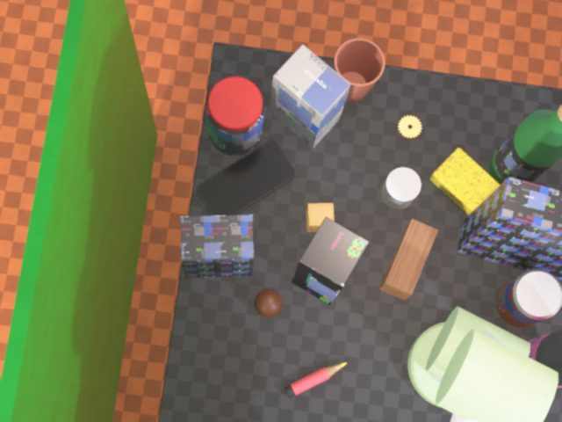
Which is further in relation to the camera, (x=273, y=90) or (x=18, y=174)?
(x=18, y=174)

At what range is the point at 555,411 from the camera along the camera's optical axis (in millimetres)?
1564

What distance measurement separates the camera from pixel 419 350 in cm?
154.0

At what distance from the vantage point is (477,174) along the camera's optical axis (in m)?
1.60

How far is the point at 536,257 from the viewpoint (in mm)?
1506

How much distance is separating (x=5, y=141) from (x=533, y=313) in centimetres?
127.7

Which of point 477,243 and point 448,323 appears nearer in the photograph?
point 448,323

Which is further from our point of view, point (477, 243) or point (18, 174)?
point (18, 174)

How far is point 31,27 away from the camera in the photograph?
231.7 centimetres

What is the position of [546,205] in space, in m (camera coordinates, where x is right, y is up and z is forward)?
(0.350, 0.008, 1.352)

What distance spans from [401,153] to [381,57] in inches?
6.60

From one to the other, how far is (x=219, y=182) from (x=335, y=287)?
294 millimetres

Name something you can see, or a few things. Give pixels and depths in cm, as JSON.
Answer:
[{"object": "marker", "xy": [312, 380], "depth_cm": 154.0}, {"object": "sponge", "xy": [464, 181], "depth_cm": 159.8}]

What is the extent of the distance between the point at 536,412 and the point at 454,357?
0.12 m

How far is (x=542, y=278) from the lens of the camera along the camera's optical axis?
1.50m

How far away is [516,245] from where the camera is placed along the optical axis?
4.835 ft

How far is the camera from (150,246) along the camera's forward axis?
87.47 inches

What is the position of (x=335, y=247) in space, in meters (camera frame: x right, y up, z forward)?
(0.075, -0.050, 1.401)
